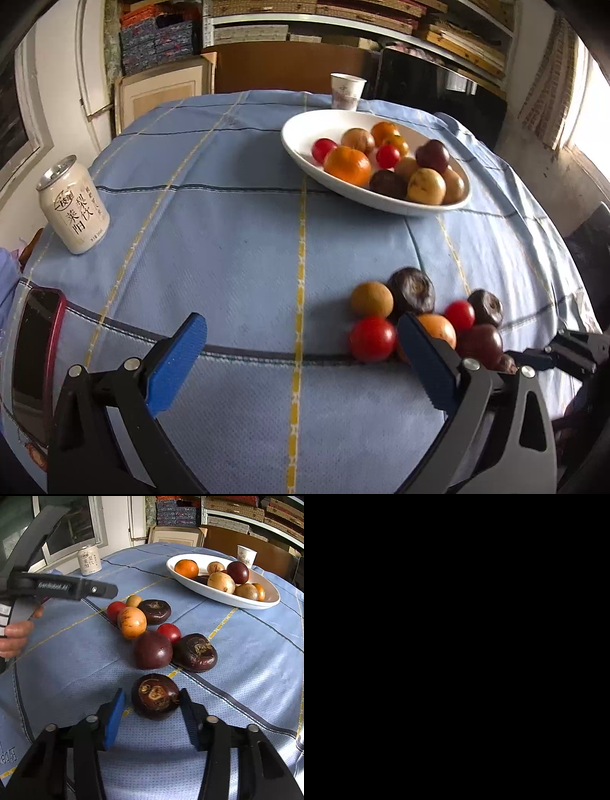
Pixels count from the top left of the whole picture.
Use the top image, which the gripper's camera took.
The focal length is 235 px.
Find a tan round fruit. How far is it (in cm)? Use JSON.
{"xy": [372, 300], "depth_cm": 14.3}
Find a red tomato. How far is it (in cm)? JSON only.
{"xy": [372, 338], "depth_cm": 12.4}
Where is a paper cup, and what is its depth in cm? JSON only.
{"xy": [345, 91], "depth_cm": 38.7}
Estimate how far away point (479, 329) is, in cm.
12.5
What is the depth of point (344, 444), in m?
0.10
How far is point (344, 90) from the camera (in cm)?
38.6
